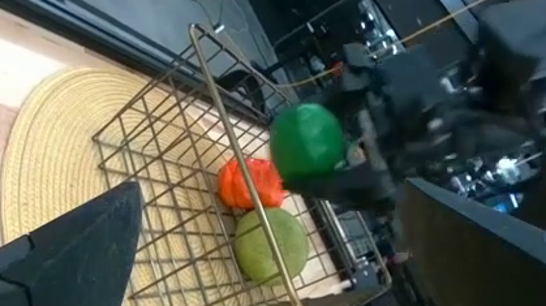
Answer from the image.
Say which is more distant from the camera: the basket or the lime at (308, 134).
basket

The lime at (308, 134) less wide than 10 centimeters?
yes

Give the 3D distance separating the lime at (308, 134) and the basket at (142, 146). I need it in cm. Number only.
15.4

